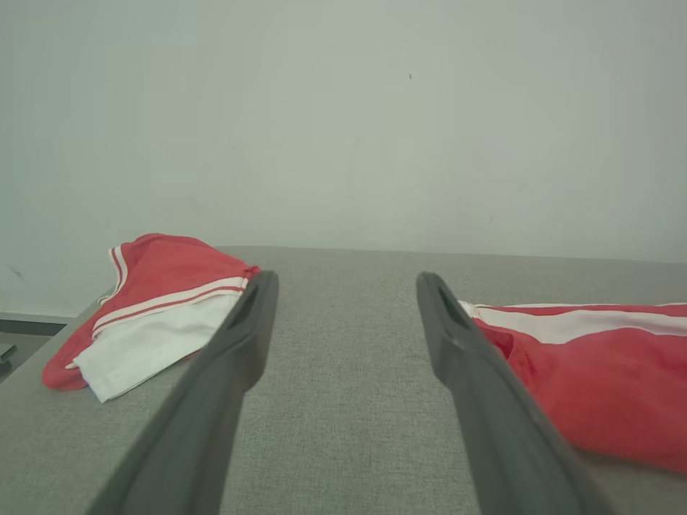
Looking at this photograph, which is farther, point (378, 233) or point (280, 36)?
point (378, 233)

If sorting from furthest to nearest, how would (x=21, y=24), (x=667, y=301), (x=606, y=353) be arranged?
(x=21, y=24) > (x=667, y=301) > (x=606, y=353)

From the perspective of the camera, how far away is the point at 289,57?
0.578 m

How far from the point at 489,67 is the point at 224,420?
0.669 meters

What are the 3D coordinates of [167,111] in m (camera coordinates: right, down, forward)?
(-0.314, -0.261, 0.611)

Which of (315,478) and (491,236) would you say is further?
(491,236)

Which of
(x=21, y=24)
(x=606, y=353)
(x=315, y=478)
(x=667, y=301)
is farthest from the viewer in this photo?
(x=21, y=24)

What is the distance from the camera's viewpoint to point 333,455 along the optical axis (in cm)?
22.3

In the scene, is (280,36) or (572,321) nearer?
(572,321)

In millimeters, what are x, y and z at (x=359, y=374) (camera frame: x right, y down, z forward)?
(13, 96, 280)

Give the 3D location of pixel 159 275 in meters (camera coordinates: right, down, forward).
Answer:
(-0.190, 0.018, 0.350)

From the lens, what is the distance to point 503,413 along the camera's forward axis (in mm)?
67

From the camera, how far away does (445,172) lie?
0.640 m

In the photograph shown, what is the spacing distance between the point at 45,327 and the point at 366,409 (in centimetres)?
90.0

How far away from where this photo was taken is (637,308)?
0.320 metres

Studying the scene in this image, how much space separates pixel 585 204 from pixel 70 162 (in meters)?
0.986

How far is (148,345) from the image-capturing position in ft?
0.923

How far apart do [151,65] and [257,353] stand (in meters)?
0.686

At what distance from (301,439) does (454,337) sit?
0.190m

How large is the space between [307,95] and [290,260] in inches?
12.18

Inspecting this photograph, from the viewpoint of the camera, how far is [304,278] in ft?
1.372

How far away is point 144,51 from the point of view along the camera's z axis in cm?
57.7

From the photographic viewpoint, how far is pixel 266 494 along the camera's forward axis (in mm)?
203
